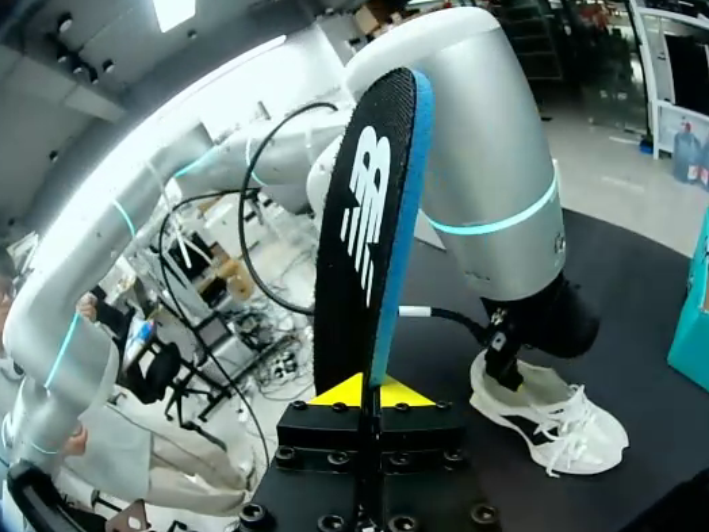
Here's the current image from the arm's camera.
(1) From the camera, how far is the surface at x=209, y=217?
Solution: Roughly 146.8 in.
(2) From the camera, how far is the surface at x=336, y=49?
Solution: Roughly 154.8 in.
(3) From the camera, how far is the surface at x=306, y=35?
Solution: Roughly 142.8 in.
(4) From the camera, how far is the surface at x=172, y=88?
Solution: Roughly 121.7 in.
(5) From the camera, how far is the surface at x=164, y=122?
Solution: Roughly 128.7 in.
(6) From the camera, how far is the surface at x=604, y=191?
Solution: Roughly 59.7 in.
